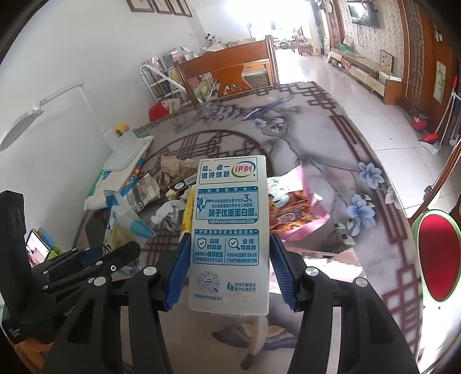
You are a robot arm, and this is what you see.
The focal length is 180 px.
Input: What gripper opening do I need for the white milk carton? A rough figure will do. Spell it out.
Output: forty-nine millimetres
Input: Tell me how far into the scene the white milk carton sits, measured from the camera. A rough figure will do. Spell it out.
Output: one hundred five millimetres
